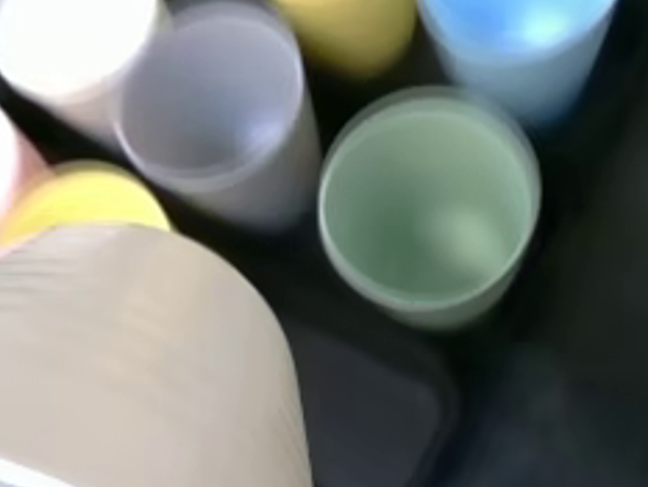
Say whether the surface at [557, 446] sits closer to the lens than the surface at [26, 310] does. (Y/N) N
Is distance camera to the surface at [599, 212] smaller than 20 centimetres? (Y/N) N
Distance of the surface at [610, 310] from the lens (centimetres)? Digits only. 35.8
Give me the range from the camera to the green cup at [426, 198]. Use centimetres. Digits only. 34.3
